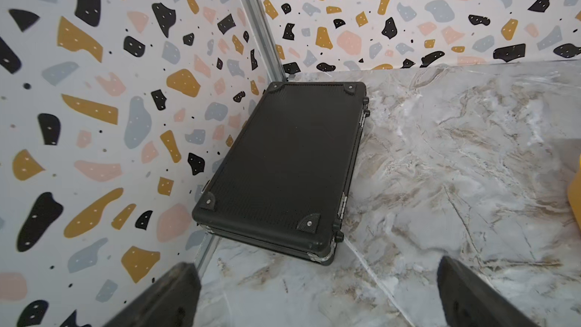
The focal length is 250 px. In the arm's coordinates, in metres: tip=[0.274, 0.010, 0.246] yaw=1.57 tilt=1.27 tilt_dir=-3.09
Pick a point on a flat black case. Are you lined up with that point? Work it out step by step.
Flat black case: at (290, 162)
Where the gripper would land if lowered vertically: below the picture
Offset right in the picture ≈ -0.075 m
Offset up in the picture ≈ 0.204 m
Picture right, in the arm's axes = (cos(yaw), sin(yaw)) = (cos(1.57), sin(1.57)) = (0.001, 1.000)
Picture up, in the arm's axes = (-sin(yaw), cos(yaw)) = (-1.000, 0.001)
Move = offset right × picture right + offset up × picture up = -0.075 × (0.001, 1.000) + 0.204 × (-1.000, 0.001) = (-0.204, -0.075) m
Target = tip + move = (0.274, 0.010) + (-0.204, -0.075) = (0.070, -0.065) m
Distance to move = √((-0.204)² + (-0.075)²) = 0.217 m
Lined up (within 0.02 m)? 0.217 ≥ 0.02, so no
